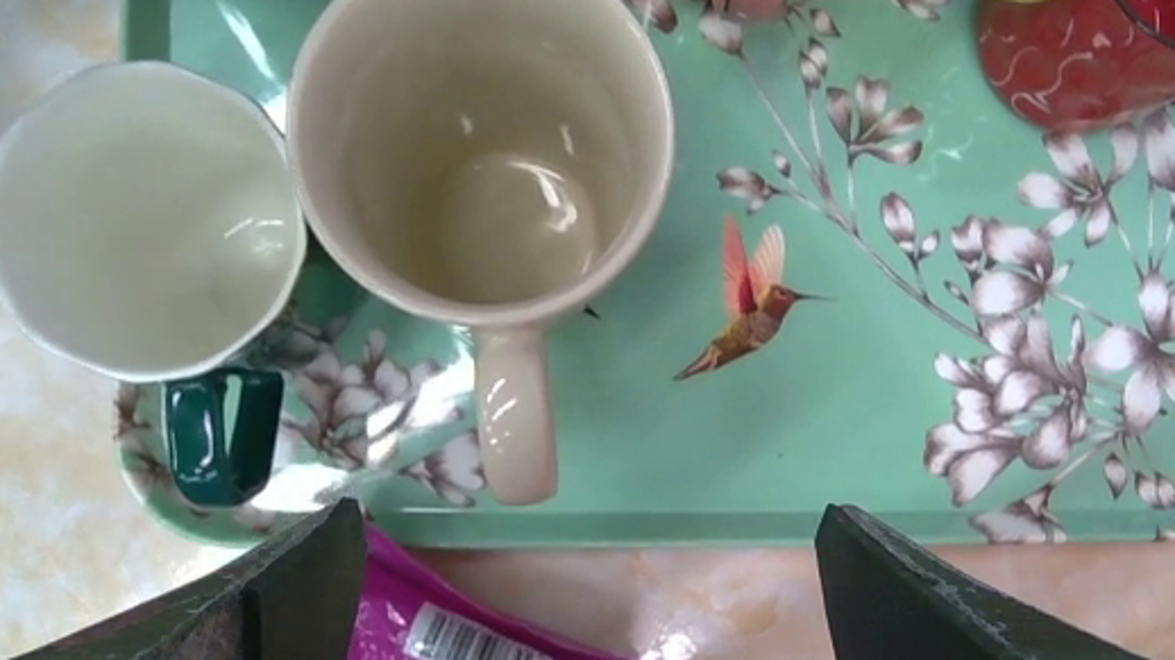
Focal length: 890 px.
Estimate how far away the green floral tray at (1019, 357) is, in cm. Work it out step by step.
Physical size ~ 21.5 cm
Edge pixels: (687, 0), (692, 540)
Size in the image = sqrt((692 - 687)**2 + (540 - 0)**2) = 540 px
Distance = focal length * physical size / size in the image = 890 * 21.5 / 540 = 35.4 cm
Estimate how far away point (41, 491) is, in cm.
33.6
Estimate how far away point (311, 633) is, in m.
0.121
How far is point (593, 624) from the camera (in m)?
0.350
